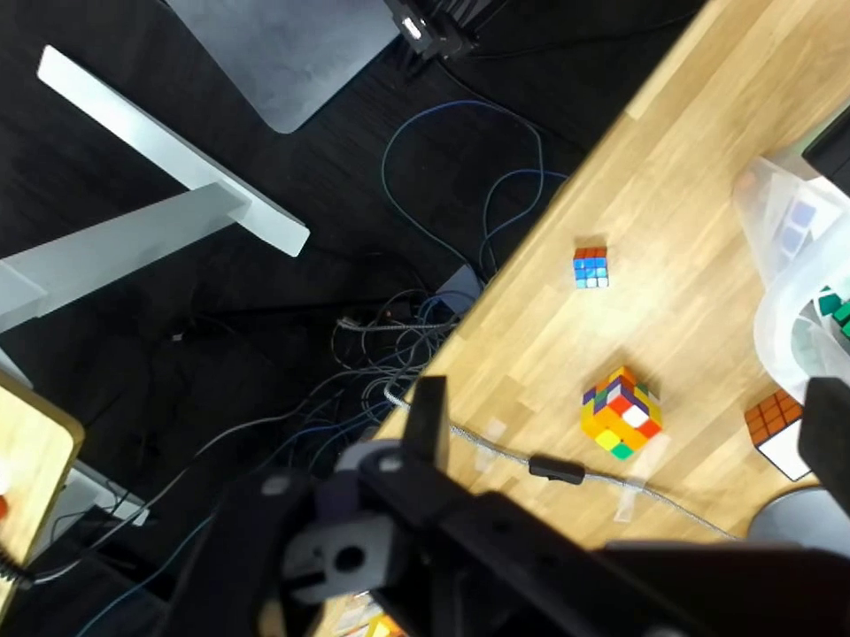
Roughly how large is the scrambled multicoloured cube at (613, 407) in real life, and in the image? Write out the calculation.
Actual size ~ 7.1 cm
Edges: (595, 387), (645, 442)
Apparent size = sqrt((645 - 595)**2 + (442 - 387)**2) = 74 px
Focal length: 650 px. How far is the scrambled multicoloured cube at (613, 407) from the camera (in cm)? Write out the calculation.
Depth = focal length * actual size / apparent size = 650 * 7.1 / 74 = 62.4 cm
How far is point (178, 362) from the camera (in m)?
1.69
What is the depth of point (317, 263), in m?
1.53
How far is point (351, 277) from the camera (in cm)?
153.1
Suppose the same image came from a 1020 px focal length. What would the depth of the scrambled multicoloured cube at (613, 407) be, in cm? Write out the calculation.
Depth = focal length * actual size / apparent size = 1020 * 7.1 / 74 = 97.9 cm
